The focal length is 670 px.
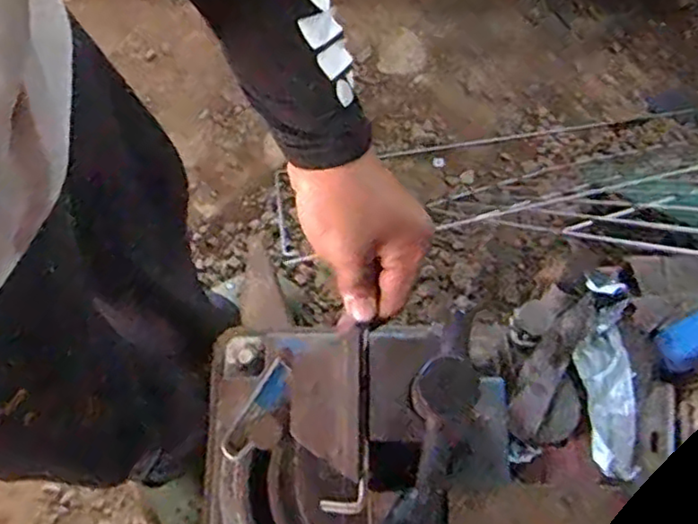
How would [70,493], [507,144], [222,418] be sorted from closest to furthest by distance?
1. [222,418]
2. [70,493]
3. [507,144]

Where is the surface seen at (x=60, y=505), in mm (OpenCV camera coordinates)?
(-492, 415, 1138)

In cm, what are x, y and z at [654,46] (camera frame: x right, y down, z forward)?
(65.0, -45.9, 142.1)

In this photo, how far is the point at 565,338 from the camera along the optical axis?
66.1 cm

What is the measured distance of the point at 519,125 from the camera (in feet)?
4.475

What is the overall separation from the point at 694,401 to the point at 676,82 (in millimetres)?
1001

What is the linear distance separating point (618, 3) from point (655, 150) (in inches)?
14.09

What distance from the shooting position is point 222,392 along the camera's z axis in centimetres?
61.1

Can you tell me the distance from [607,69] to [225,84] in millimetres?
799

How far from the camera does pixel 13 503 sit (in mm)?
1145

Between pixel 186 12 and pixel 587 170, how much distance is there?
2.878 feet

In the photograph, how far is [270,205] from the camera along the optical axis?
1296 millimetres

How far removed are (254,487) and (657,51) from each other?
1.284 metres

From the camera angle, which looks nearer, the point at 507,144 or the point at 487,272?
the point at 487,272

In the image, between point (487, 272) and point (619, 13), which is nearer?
point (487, 272)

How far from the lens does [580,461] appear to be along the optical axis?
0.604 metres

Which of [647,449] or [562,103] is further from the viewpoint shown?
[562,103]

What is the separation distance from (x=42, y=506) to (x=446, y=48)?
3.850ft

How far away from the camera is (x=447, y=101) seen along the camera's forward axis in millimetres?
1384

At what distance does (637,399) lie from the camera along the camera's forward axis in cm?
64.0

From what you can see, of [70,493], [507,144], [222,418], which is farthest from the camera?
[507,144]

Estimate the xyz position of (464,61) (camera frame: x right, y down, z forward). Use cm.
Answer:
(24.4, -42.5, 141.3)

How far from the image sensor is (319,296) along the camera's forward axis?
1232 millimetres
